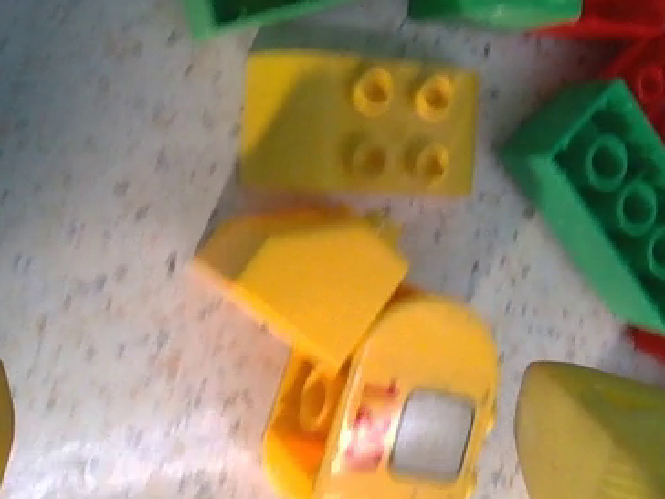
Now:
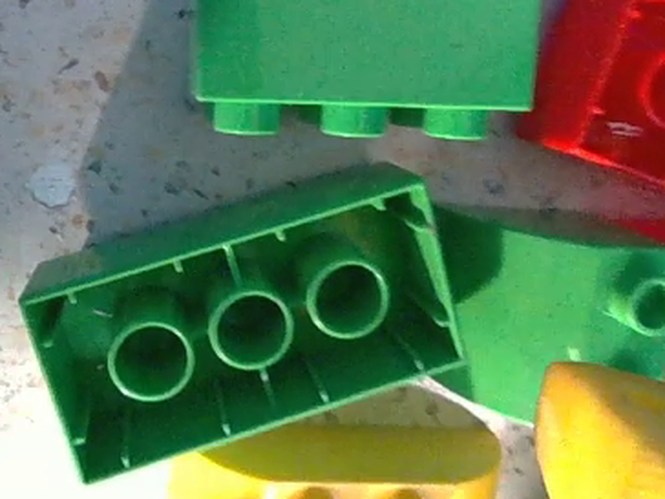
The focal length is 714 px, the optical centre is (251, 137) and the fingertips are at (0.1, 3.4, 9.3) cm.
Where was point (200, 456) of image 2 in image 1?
[277, 49]
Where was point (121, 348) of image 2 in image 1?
out of view
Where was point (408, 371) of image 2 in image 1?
out of view
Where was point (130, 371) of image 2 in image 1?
out of view
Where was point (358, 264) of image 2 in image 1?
out of view
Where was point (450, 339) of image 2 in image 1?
out of view
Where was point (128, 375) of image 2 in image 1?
out of view
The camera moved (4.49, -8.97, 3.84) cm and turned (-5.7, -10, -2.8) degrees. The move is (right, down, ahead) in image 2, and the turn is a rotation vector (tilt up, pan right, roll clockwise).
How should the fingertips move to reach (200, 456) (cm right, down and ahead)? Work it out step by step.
Same point in image 1: (277, 49)
Lens distortion: small
Corrected for the turn = (277, 49) rotated by (5.7, 10, 2.8) degrees = (412, -23)
Shift in y = -23 - 456 = -479 px
Pixels from centre = -23 - 137 = -160 px
Depth = (focal length * move down - pixels from centre * move ahead) / shift = (714 * (-8.97) - (-160) * 3.84) / (-479) = (-6404.58 - (-614.4)) / (-479) = -5790.18 / (-479) = 12.1 cm
Right of the camera = (x - centre x) * depth / focal length = (200 - 251) * 12.1 / 714 = -0.9 cm
Down from the camera = (y - centre y) * depth / focal length = (456 - 137) * 12.1 / 714 = 5.4 cm
Offset = (right, down, depth) - fingertips = (-0.9, 5.4, 12.1) - (0.1, 3.4, 9.3) = (-1.0, 2.0, 2.8) cm
Between the fingers? no
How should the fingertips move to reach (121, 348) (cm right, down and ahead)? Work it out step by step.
Same point in image 1: out of view, so can't triangulate
Depth ≈ 10.9 cm
Right of the camera = (x - centre x) * depth / focal length = (121 - 251) * 10.9 / 714 = -2.0 cm
Down from the camera = (y - centre y) * depth / focal length = (348 - 137) * 10.9 / 714 = 3.2 cm
Offset = (right, down, depth) - fingertips = (-2.0, 3.2, 10.9) - (0.1, 3.4, 9.3) = (-2.1, -0.2, 1.6) cm
Between the fingers? maybe
